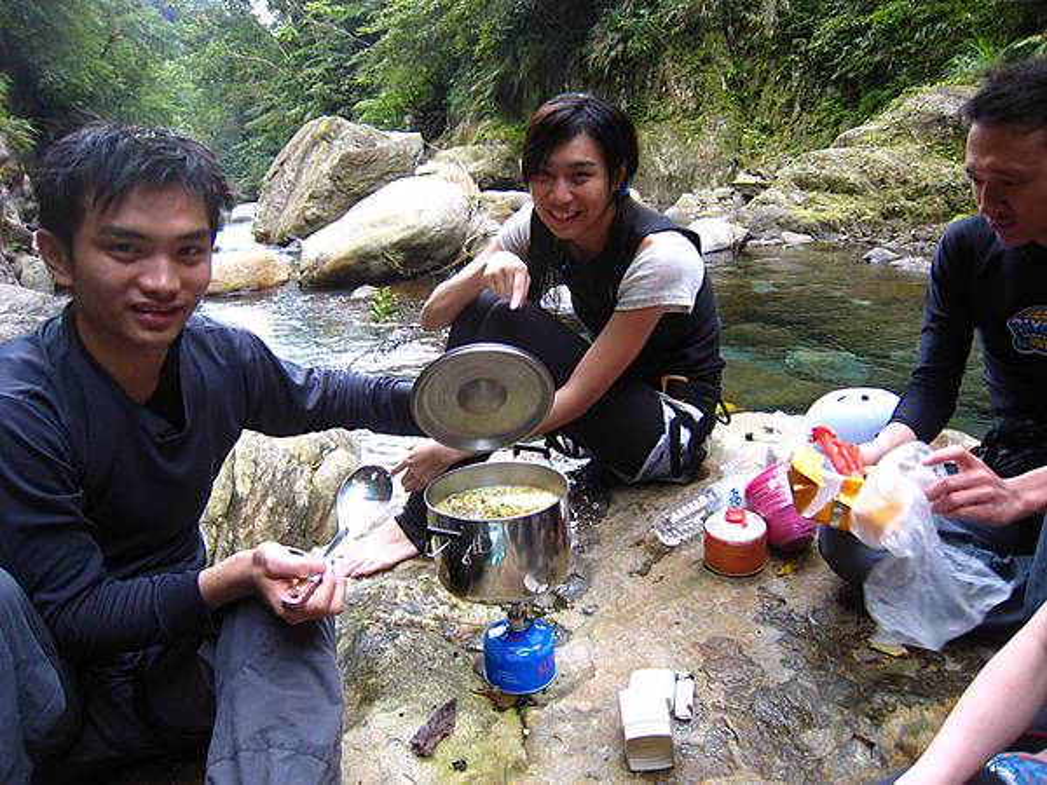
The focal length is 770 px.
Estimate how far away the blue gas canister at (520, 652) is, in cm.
200.5
